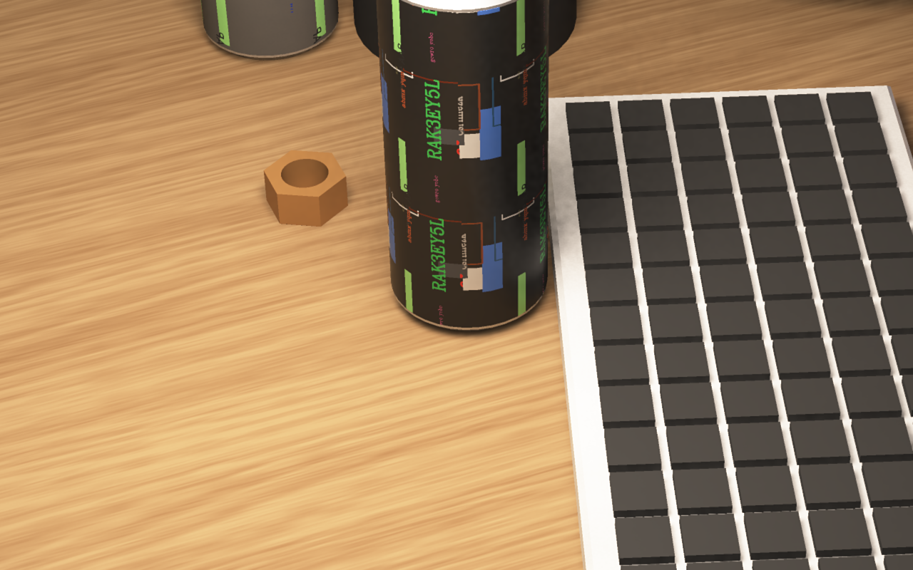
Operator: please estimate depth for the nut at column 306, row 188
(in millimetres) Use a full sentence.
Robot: In this image, the depth of the nut at column 306, row 188 is roughly 806 millimetres.
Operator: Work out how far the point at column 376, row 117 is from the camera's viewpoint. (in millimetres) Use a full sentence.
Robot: The z-distance from the camera to the point at column 376, row 117 is 860 millimetres.
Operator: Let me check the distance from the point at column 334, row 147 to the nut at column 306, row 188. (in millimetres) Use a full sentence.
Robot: The 3D distance between the point at column 334, row 147 and the nut at column 306, row 188 comes to 45 millimetres.
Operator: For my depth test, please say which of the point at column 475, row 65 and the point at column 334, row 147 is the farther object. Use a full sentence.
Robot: Checking the point at column 475, row 65 against the point at column 334, row 147, the farther from the camera turns out to be the point at column 334, row 147.
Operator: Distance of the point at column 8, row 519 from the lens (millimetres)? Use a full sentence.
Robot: The camera is separated from the point at column 8, row 519 by 705 millimetres.
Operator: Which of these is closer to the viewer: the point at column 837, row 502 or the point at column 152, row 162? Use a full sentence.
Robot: Of the point at column 837, row 502 and the point at column 152, row 162, nearest the camera position is the point at column 837, row 502.
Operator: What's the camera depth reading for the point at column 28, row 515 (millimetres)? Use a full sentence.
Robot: The point at column 28, row 515 lies at roughly 706 millimetres from the camera.
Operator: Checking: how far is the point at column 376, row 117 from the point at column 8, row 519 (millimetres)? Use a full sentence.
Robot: The direct distance between the point at column 376, row 117 and the point at column 8, row 519 works out to 232 millimetres.
